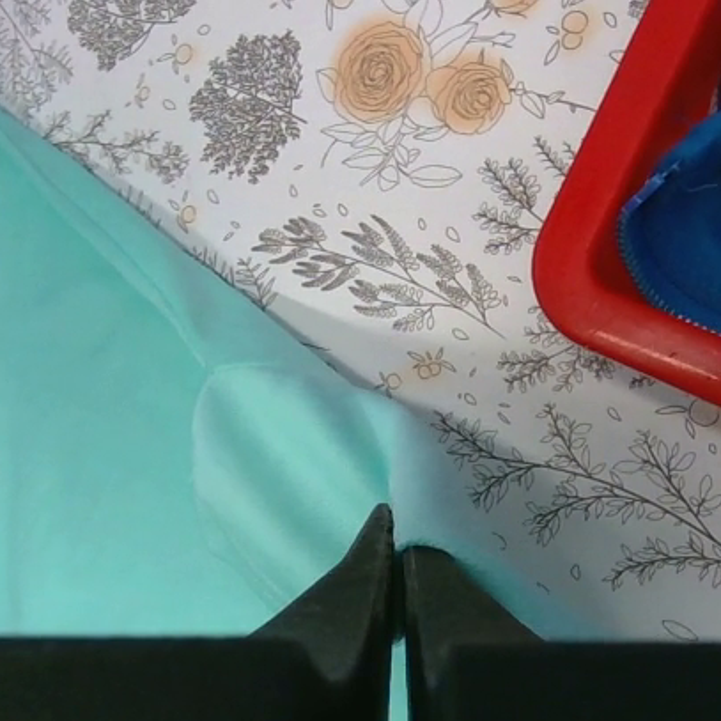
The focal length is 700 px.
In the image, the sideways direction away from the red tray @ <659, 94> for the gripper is left.
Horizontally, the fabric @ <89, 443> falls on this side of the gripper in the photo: left
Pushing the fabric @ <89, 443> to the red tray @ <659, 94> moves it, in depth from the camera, closer
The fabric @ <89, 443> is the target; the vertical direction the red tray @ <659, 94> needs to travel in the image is down.
